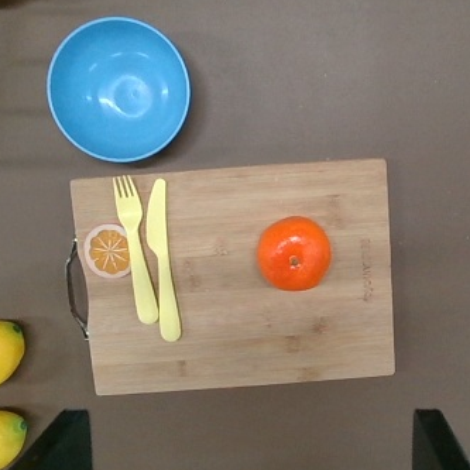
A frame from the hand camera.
Question: check: width of the blue bowl < 60 mm?
Answer: no

Question: For a two-finger grasp, how wide is the orange at column 294, row 244?
Answer: roughly 71 mm

